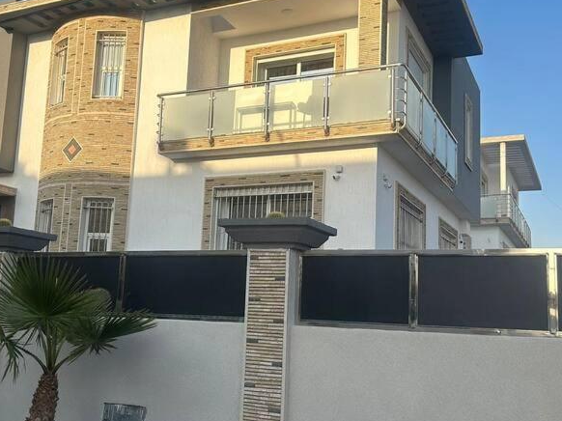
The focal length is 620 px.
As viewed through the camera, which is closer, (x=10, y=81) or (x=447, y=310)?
(x=447, y=310)

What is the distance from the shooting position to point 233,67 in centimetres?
1341

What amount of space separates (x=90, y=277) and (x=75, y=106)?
578 cm

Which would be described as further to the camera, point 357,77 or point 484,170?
point 484,170

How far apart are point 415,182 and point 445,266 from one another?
7015 mm

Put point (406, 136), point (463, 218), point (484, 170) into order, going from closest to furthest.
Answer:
point (406, 136) → point (463, 218) → point (484, 170)

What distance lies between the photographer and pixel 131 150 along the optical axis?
12.6 m

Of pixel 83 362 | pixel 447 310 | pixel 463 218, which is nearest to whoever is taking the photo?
pixel 447 310

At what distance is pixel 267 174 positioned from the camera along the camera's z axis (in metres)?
11.5

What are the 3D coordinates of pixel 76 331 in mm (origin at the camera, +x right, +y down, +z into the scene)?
(-2135, 1267, 6310)

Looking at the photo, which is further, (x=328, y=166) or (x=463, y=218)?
(x=463, y=218)

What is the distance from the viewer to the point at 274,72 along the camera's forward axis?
13.3 meters

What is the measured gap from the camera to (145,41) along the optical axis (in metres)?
13.0

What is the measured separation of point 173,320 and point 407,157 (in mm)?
5995

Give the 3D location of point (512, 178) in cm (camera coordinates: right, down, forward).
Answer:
(1101, -153, 3018)

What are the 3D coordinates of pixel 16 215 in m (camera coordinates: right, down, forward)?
(-5.92, 0.12, 13.51)

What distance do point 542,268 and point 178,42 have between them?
904 cm

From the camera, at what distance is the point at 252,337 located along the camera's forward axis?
22.1 feet

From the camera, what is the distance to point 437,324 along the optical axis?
619 centimetres

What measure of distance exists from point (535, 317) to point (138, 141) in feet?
29.2

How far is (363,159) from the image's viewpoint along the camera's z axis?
35.2ft

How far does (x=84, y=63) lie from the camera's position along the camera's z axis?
1281cm

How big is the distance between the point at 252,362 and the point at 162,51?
26.7 feet
